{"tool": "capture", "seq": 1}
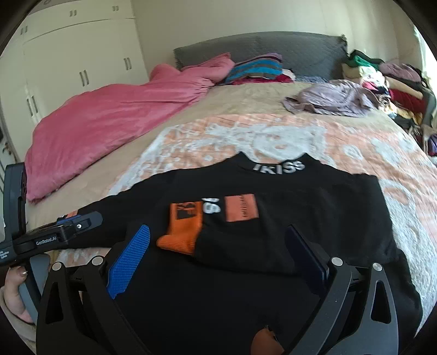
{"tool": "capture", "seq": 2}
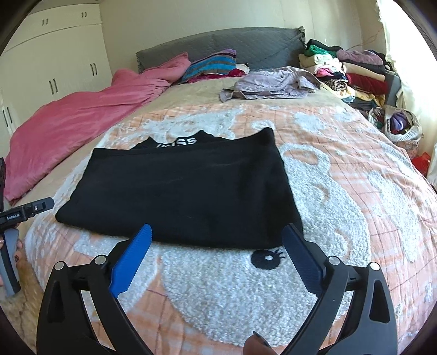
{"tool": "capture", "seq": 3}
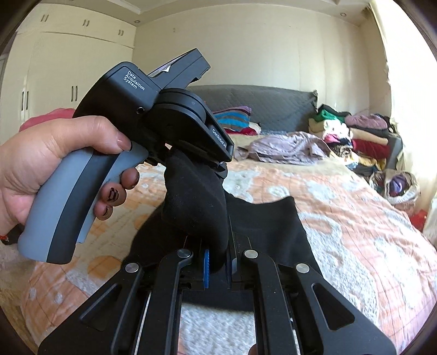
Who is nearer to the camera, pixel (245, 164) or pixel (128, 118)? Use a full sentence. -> Of pixel (245, 164) and pixel (128, 118), nearest the camera position is pixel (128, 118).
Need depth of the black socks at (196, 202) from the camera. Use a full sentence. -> The black socks at (196, 202) lie at roughly 0.092 m from the camera.
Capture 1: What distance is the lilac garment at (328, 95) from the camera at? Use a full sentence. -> The z-distance from the camera to the lilac garment at (328, 95) is 0.573 m.
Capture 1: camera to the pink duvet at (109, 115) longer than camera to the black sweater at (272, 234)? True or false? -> True
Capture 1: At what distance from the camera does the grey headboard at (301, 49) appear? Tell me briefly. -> The grey headboard at (301, 49) sits 1.295 m from the camera.
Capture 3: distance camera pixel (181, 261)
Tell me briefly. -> The camera's distance to pixel (181, 261) comes out to 0.072 m.
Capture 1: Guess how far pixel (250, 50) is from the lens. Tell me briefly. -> Pixel (250, 50) is at a depth of 1.526 m.
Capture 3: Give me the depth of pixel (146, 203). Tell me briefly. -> The z-distance from the camera to pixel (146, 203) is 0.359 m.
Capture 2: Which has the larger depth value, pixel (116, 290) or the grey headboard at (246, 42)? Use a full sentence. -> Of pixel (116, 290) and the grey headboard at (246, 42), the camera is farther from the grey headboard at (246, 42).
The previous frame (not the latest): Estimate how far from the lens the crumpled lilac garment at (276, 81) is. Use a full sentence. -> The camera sees the crumpled lilac garment at (276, 81) at a depth of 0.693 m.
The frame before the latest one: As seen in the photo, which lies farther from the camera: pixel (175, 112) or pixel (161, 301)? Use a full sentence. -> Of pixel (175, 112) and pixel (161, 301), the more distant from the viewpoint is pixel (175, 112).
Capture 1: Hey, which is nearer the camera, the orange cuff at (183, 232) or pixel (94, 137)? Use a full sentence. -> From the camera's viewpoint, the closer of the orange cuff at (183, 232) and pixel (94, 137) is the orange cuff at (183, 232).
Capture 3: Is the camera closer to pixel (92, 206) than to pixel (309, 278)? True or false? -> False
